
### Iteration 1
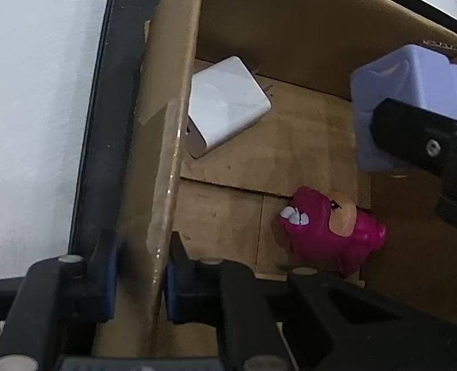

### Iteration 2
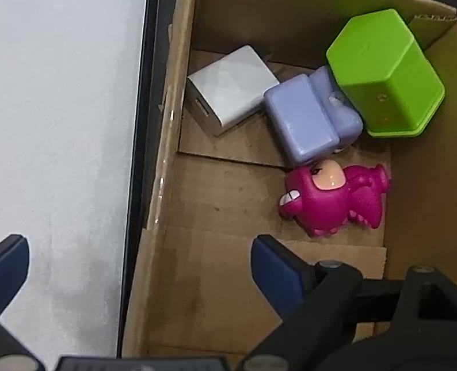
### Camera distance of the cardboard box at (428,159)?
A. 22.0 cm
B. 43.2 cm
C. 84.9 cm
A. 22.0 cm

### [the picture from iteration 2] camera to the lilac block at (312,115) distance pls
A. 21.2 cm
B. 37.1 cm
A. 21.2 cm

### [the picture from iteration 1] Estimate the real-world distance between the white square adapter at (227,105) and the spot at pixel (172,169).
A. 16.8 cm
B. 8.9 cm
B. 8.9 cm

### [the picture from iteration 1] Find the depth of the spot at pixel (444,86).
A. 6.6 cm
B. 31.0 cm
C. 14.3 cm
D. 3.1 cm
C. 14.3 cm

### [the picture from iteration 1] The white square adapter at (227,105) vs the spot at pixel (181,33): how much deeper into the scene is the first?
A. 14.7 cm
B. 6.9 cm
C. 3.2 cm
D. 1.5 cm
B. 6.9 cm

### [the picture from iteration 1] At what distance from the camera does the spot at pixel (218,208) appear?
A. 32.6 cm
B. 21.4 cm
B. 21.4 cm

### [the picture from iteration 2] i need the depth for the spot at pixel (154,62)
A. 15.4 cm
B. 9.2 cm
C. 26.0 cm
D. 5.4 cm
C. 26.0 cm

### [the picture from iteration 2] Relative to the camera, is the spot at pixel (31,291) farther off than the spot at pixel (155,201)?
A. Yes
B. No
A. Yes

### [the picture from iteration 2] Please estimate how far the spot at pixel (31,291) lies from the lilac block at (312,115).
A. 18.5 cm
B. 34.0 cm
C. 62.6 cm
A. 18.5 cm

